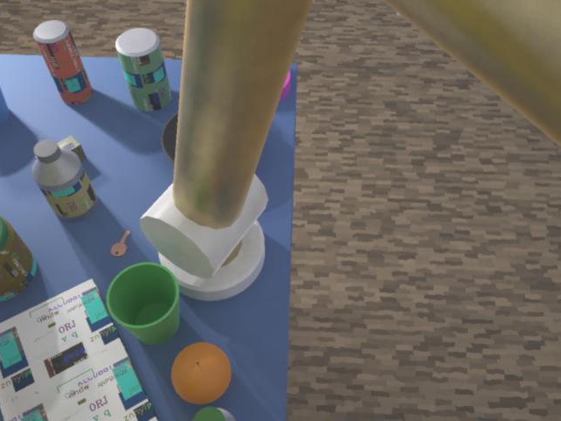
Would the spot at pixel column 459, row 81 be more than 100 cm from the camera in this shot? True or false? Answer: true
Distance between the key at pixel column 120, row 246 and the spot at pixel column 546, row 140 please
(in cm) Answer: 169.1
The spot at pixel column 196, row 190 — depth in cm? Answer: 52.9
